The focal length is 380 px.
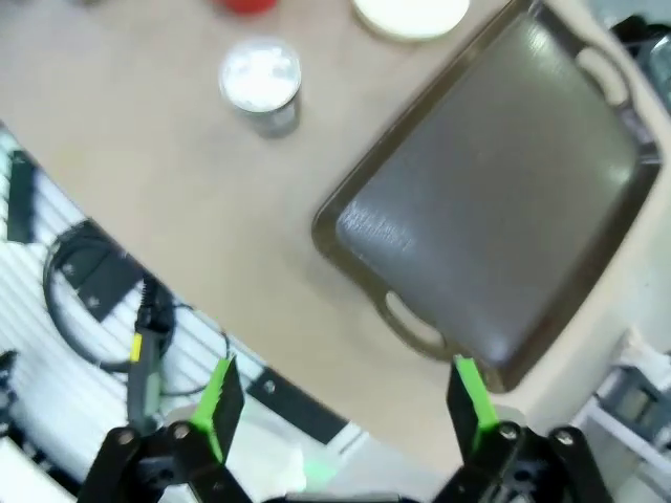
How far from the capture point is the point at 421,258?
0.368 meters

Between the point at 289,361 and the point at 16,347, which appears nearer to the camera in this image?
the point at 289,361

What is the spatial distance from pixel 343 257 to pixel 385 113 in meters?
0.144

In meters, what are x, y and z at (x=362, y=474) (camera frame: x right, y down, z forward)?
(0.036, 0.360, 0.571)

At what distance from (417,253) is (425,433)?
213 millimetres

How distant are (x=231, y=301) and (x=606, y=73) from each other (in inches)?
20.50

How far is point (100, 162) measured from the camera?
1.063 ft

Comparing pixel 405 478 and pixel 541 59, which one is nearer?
pixel 541 59

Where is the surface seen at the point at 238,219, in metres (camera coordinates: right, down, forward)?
(-0.096, -0.038, 0.348)

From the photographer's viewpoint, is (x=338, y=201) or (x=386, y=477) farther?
(x=386, y=477)

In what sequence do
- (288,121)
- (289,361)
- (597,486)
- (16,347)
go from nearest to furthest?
(597,486) < (288,121) < (289,361) < (16,347)

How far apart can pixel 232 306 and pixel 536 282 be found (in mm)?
325

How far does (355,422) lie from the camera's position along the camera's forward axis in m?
0.392

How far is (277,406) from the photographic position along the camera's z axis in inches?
20.66

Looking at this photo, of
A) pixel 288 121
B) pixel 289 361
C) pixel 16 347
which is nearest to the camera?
pixel 288 121

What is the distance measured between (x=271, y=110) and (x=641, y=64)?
1.498m

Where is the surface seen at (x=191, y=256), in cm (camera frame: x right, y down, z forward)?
(-14.4, -0.4, 34.8)

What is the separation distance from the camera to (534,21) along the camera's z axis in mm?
338

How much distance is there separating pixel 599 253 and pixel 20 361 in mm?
902

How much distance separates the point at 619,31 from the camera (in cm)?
118.8

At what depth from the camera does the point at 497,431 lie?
9.0 cm

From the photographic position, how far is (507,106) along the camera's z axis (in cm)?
35.0

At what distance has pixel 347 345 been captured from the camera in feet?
1.238
